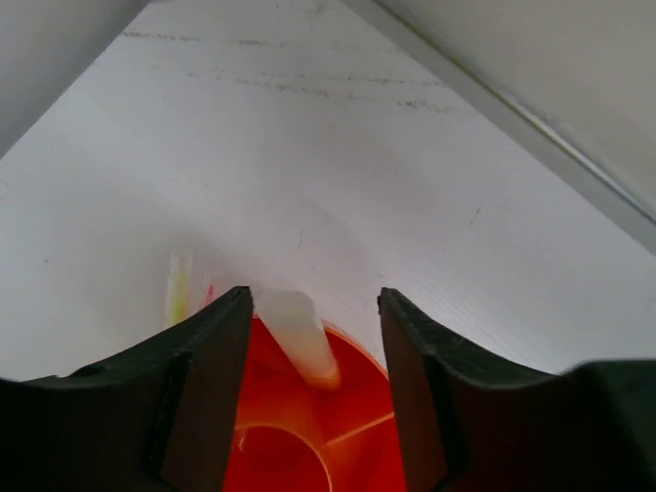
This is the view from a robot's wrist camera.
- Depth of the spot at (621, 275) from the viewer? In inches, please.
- Around 11.9 in
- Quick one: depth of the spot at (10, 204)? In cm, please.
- Around 28.3 cm
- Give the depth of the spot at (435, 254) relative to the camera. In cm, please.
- Around 29.6 cm
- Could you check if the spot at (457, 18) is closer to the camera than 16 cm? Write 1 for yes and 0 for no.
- 0
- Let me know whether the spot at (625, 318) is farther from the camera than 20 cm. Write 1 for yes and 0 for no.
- 1
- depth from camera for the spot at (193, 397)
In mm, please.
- Around 86 mm
